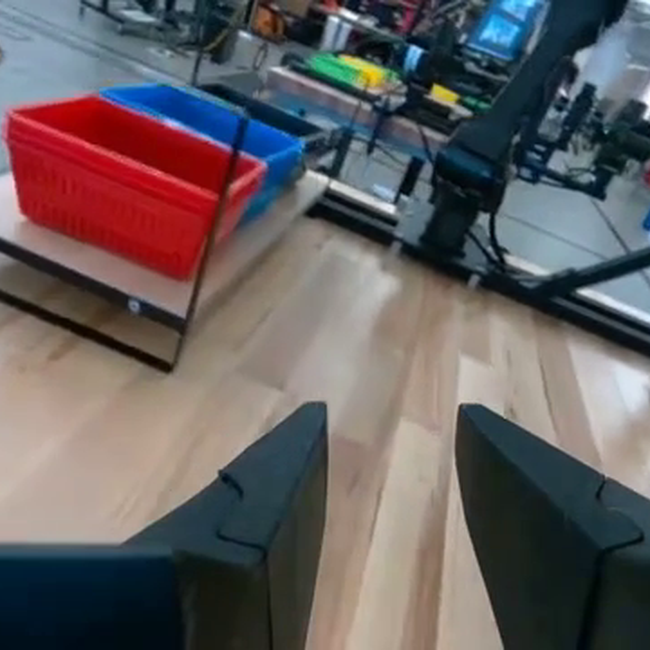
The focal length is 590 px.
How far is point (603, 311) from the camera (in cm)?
79.4
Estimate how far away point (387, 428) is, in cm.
44.2
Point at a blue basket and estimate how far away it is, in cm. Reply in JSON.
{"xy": [194, 109], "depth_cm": 57.2}
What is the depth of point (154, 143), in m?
0.473
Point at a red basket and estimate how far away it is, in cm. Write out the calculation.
Position in the image: (118, 174)
Edges: (5, 137), (213, 216)
Size in pixels = √((213 - 5)² + (216 - 137)²) = 222 px
True size ≈ 14.9 cm
Depth = focal length × true size / size in pixels = 590 × 14.9 / 222 = 39.6 cm
